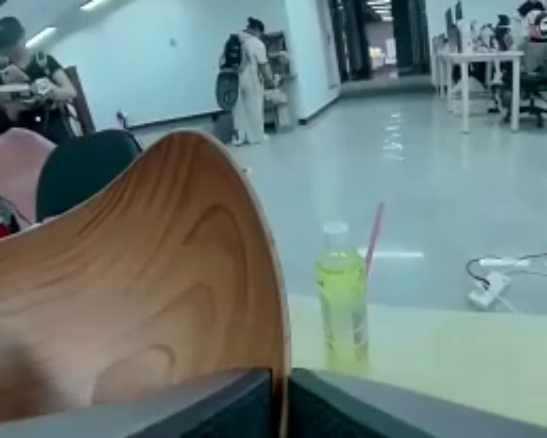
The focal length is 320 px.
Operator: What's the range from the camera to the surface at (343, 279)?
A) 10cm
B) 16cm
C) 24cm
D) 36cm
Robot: D)
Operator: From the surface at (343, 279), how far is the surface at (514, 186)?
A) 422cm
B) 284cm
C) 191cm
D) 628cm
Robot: C)
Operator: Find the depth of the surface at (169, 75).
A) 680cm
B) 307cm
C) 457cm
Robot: C)
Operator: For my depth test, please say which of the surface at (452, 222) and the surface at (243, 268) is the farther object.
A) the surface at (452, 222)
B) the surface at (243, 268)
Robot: A)
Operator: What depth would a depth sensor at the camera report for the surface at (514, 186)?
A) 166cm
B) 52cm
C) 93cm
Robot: A)
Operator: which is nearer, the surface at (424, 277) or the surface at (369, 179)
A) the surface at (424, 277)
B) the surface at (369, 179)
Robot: A)
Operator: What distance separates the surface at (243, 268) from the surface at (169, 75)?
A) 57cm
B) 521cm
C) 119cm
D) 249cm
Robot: B)
